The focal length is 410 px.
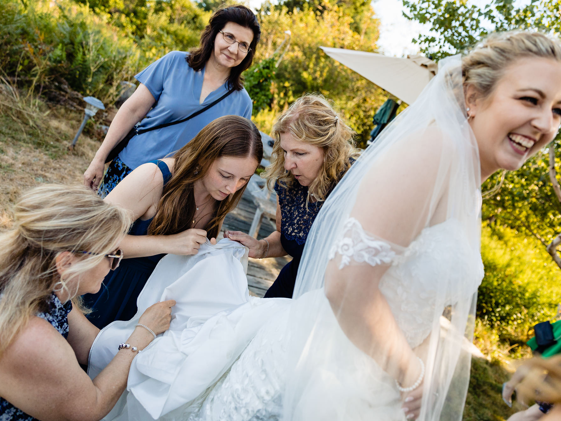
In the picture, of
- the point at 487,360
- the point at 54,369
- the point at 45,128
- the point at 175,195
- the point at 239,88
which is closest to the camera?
the point at 54,369

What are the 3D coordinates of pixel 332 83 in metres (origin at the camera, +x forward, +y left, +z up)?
(14.05, -1.78, 4.36)

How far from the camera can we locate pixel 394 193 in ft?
3.69

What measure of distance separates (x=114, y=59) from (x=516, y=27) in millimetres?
6850

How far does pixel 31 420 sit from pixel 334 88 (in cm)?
1390

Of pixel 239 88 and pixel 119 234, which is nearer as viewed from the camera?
pixel 119 234

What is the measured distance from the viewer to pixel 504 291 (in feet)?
20.7

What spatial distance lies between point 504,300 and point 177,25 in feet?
47.2

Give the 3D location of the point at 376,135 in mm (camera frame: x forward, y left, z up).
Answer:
(8876, -2069, 1626)

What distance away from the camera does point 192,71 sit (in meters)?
2.82

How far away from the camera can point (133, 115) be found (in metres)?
2.82

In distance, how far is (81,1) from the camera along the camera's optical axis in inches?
540

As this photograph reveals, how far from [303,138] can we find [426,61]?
4.47 m

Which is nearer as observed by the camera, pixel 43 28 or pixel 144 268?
pixel 144 268

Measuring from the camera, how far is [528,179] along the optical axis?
559cm

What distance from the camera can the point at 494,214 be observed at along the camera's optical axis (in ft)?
22.5

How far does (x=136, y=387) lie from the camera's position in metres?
1.56

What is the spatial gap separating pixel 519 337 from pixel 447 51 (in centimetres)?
419

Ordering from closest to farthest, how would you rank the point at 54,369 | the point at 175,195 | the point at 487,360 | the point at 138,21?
the point at 54,369
the point at 175,195
the point at 487,360
the point at 138,21

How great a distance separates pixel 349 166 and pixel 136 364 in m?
1.62

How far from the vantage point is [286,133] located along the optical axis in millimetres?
2423

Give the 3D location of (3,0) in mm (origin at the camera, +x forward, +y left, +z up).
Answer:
(6813, 4659, 3536)

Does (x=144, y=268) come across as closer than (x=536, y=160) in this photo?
Yes
